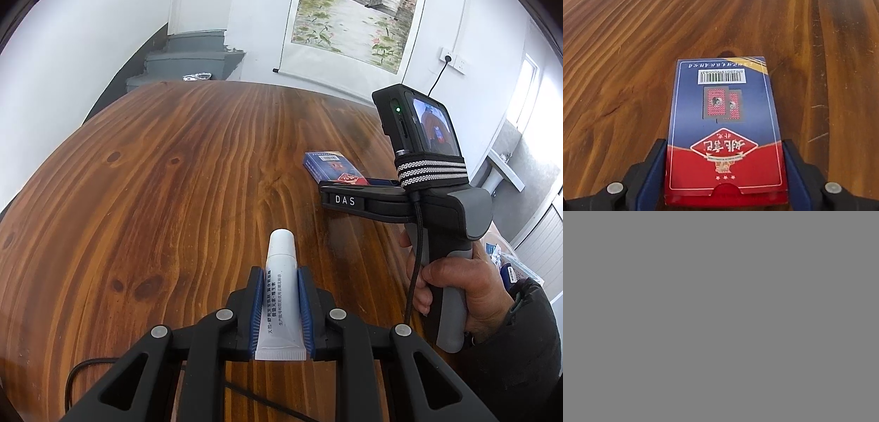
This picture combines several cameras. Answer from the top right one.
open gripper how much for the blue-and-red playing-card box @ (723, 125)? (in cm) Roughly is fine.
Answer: 5 cm.
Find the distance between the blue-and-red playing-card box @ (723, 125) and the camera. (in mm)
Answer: 110 mm.
